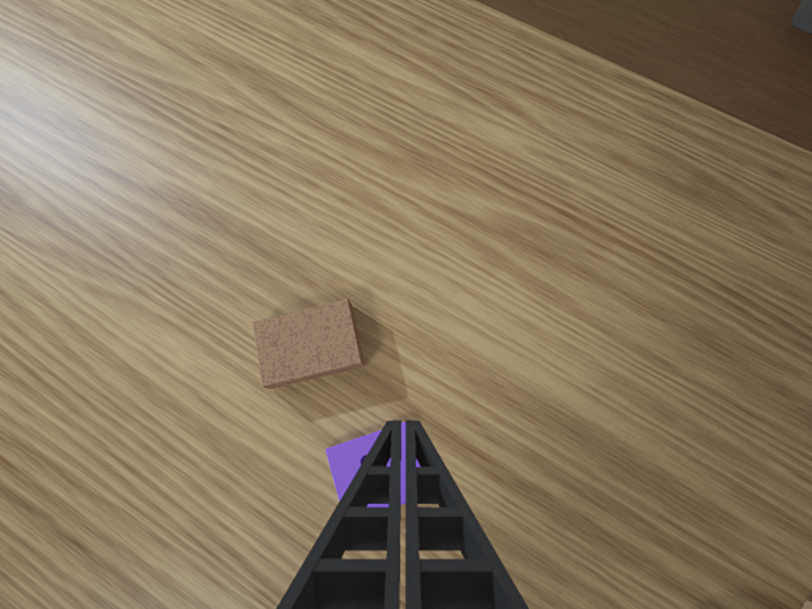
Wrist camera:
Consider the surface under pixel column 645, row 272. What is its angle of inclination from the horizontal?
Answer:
about 0°
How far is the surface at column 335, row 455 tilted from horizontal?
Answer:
about 0°
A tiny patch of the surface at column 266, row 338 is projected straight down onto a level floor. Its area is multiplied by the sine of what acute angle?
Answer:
about 90°
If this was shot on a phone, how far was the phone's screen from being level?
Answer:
about 14°
